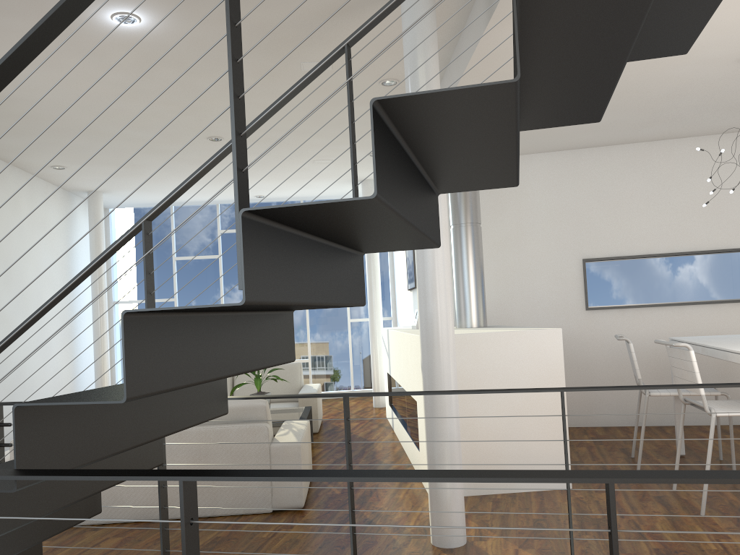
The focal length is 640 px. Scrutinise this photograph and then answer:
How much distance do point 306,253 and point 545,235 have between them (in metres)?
4.00

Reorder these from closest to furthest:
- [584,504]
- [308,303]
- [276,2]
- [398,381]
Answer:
1. [308,303]
2. [276,2]
3. [584,504]
4. [398,381]

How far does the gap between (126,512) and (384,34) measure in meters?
2.74

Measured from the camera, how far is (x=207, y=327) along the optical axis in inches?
59.0

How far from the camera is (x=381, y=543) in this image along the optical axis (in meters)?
2.70

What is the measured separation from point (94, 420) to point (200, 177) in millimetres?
972

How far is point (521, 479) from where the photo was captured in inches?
37.7

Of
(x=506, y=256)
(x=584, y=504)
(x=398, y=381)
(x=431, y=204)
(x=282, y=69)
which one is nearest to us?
(x=431, y=204)

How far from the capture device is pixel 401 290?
705cm

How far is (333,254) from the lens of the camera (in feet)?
5.56

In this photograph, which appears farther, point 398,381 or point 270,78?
point 398,381

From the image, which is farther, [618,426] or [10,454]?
[618,426]

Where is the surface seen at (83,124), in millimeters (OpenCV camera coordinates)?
(-2001, -1185, 4475)

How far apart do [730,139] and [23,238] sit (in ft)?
19.1

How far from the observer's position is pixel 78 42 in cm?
320

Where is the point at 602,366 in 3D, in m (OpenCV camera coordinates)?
(1.82, 0.57, 5.02)

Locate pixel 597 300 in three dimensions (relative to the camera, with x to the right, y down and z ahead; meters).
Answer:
(1.82, 0.05, 5.13)

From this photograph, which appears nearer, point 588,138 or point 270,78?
point 270,78

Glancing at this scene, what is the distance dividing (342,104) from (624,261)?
2.54m

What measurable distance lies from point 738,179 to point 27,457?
5107mm

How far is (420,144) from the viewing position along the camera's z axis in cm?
139

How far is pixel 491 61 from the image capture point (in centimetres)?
319

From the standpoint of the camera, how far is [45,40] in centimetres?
128
